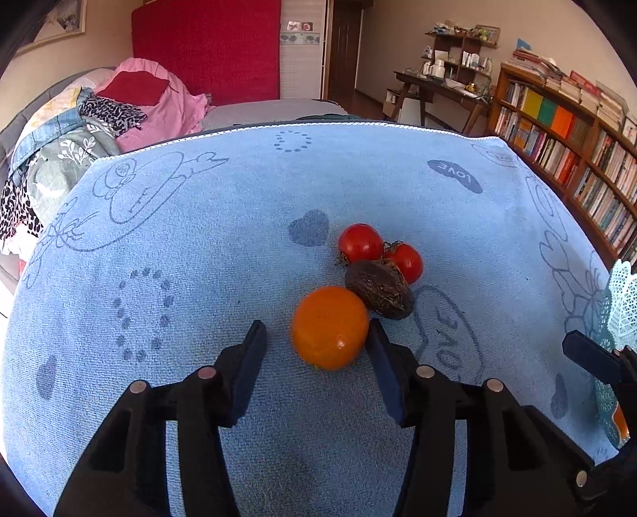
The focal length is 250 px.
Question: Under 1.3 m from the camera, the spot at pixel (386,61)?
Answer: No.

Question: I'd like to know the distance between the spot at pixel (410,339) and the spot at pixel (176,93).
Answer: 1878 mm.

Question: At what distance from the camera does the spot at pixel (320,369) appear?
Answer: 116 mm.

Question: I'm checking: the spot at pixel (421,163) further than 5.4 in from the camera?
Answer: Yes.

